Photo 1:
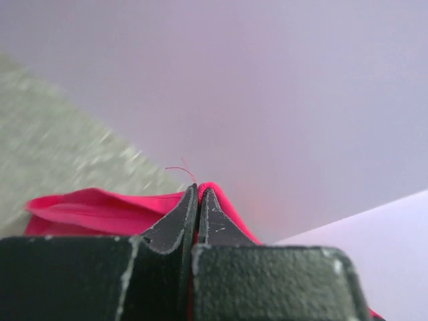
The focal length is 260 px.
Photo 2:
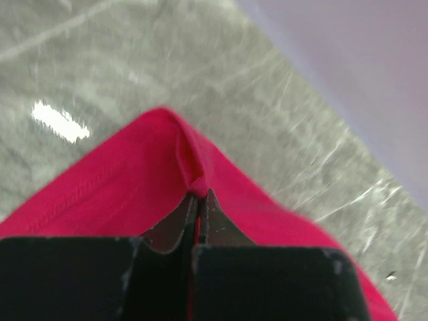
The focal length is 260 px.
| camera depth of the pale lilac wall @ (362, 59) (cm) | 21 |
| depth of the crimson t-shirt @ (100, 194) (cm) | 17 |
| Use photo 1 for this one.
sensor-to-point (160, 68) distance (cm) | 59 |
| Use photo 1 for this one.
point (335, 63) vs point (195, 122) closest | point (335, 63) |
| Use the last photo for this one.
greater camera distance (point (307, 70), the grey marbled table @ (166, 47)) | point (307, 70) |
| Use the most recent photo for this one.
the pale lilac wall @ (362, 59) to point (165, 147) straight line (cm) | 17 |
